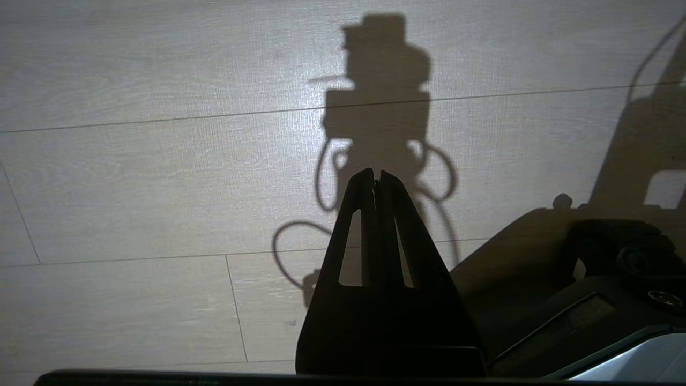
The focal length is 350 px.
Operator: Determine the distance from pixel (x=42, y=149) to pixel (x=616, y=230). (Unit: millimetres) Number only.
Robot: 741
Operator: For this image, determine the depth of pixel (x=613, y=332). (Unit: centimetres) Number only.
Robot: 27
